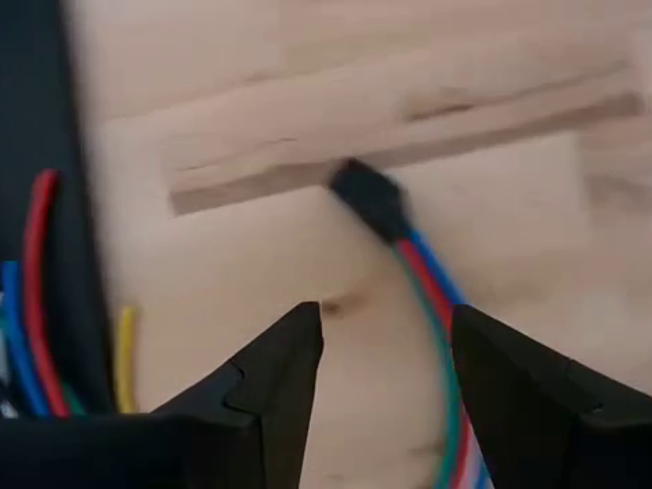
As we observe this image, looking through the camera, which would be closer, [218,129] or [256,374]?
[256,374]

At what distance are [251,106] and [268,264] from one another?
0.07 m

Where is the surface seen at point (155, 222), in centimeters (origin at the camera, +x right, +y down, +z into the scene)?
(-7.0, -0.9, 18.6)

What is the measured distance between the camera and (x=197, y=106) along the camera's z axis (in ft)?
0.60

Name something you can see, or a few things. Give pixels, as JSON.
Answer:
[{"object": "cables", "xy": [432, 294]}]

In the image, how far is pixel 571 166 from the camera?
7.04 inches

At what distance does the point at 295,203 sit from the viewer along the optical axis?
0.18m

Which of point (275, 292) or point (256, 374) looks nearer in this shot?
point (256, 374)

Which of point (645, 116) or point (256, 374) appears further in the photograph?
point (645, 116)

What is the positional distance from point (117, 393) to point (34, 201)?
87 millimetres

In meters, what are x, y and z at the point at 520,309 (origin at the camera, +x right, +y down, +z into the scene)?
(0.083, 0.028, 0.184)

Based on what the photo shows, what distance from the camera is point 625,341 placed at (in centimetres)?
18.3

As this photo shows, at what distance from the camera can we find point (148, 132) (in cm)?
18.3

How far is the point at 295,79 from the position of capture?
180 mm

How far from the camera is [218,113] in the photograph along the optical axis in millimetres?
182

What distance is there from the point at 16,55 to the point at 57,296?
99mm

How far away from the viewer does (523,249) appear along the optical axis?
18.2 centimetres

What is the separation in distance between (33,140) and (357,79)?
13.4 centimetres
